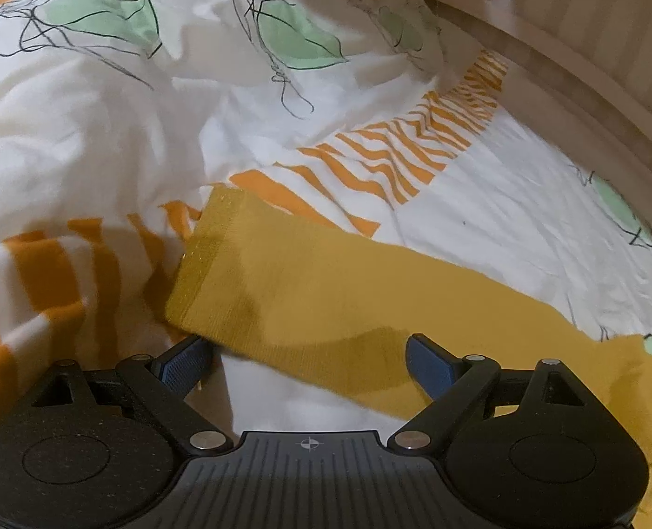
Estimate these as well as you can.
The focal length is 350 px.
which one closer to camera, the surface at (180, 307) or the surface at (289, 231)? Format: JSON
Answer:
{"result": "surface at (180, 307)"}
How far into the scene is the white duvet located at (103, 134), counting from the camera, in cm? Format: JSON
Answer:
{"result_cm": 11.6}
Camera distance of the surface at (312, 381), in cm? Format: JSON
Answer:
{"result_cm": 13.4}
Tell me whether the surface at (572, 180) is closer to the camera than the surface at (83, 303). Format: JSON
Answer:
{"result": false}
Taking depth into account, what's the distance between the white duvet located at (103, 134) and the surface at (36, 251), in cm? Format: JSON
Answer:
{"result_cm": 6.3}
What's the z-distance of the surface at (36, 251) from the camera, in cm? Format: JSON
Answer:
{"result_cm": 8.0}
